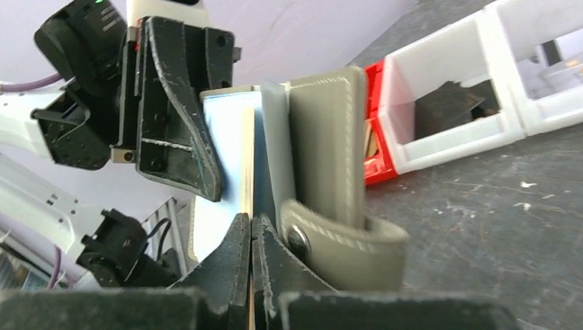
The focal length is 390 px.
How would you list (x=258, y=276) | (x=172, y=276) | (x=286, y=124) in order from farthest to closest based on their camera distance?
(x=172, y=276) > (x=286, y=124) > (x=258, y=276)

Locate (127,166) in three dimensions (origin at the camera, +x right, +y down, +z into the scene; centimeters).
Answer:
(-34.7, 0.4, 79.1)

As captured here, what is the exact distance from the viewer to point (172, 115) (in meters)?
0.24

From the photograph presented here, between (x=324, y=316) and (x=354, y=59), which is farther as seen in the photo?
(x=354, y=59)

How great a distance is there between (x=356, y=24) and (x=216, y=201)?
2.528 feet

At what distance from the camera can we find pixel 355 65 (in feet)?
2.57

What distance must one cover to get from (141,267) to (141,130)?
0.34 meters

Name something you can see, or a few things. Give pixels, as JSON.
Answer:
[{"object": "metal snap", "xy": [300, 241]}]

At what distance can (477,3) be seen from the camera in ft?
2.22

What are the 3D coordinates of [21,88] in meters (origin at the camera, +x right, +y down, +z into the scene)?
(-0.269, -0.076, 0.364)

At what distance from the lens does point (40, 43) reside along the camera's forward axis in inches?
11.47

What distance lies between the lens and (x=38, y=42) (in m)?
0.29

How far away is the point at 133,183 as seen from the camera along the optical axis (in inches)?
31.83

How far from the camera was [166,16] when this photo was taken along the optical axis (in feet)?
0.83

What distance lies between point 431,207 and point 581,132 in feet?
0.47

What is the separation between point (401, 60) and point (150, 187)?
0.57 m

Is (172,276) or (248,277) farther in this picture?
(172,276)

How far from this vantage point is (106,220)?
0.50 m
